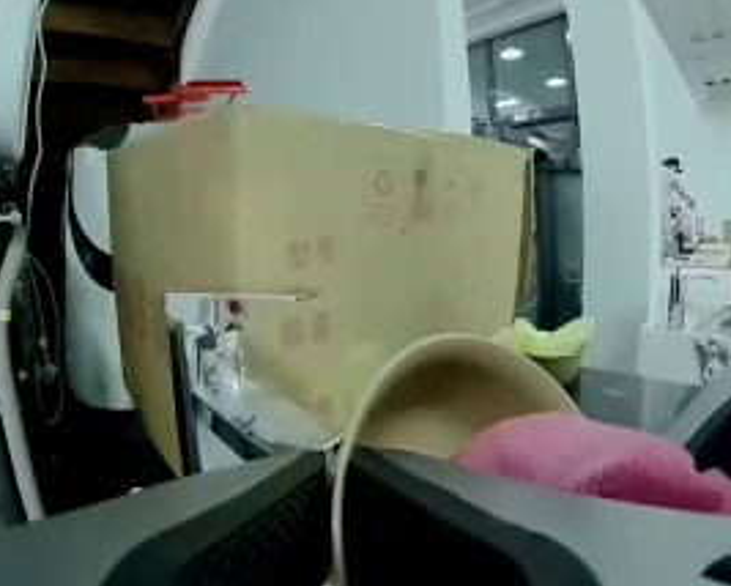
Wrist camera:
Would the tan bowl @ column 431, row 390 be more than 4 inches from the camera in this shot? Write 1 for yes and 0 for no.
1
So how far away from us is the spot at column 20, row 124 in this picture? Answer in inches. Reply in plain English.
The spot at column 20, row 124 sits 17.4 inches from the camera.
